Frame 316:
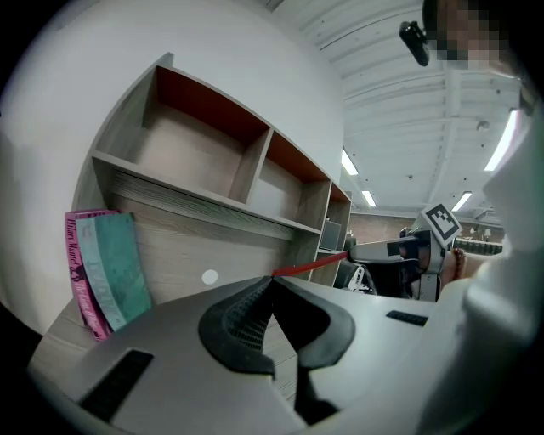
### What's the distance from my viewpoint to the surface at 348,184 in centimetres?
346.7

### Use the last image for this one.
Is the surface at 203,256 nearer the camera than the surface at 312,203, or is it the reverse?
surface at 203,256

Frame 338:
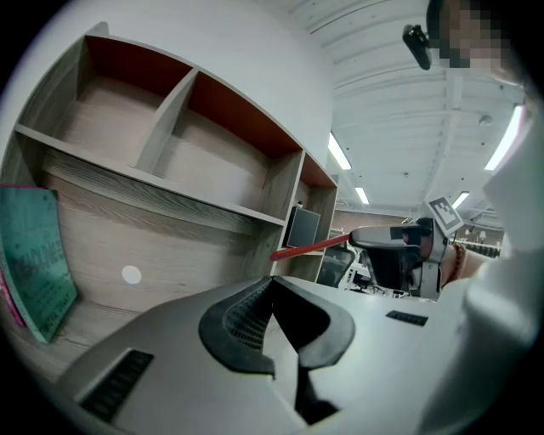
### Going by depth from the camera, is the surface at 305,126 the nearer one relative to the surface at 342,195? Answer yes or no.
Yes

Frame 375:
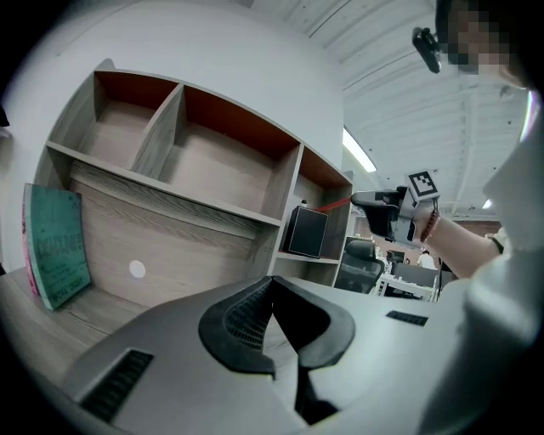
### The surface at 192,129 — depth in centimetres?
28.8

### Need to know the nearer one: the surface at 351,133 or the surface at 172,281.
surface at 172,281

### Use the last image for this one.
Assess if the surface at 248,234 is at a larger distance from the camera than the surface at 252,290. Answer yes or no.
Yes

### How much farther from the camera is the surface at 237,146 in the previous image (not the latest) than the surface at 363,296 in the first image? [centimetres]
27.7

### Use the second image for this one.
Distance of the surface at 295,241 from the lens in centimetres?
35.1

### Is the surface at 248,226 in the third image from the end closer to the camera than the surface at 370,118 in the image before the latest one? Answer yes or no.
Yes

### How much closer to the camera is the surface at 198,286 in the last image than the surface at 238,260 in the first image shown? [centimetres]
9.4

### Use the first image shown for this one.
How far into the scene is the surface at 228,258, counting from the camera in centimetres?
37.9

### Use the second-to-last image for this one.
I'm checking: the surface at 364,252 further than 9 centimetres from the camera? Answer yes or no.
Yes

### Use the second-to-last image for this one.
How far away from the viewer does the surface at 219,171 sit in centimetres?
31.8

